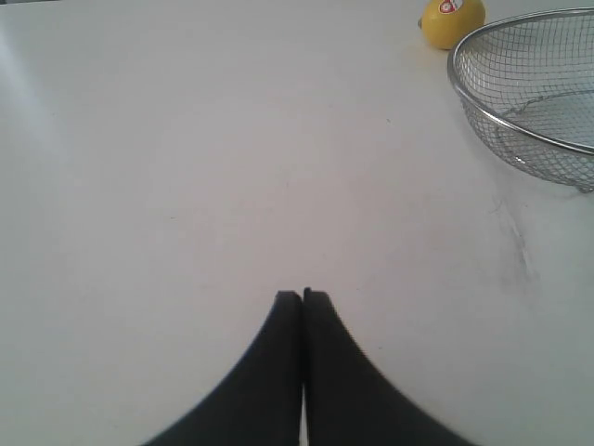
**Robot, how far up or down in your own frame do you need to shift to line up with the basket at (492,115)? Report lengths in cm. Positive means up.**
1.9

**how far is the lemon at (452,19) away from the gripper tips
Report lengths in cm.**
42.4

**right of the claw: the basket at (492,115)? Return a boolean.**
true

**Along the approach axis only, how far from the fingertips to the basket at (492,115)? Report lengths in cm.**
20.1

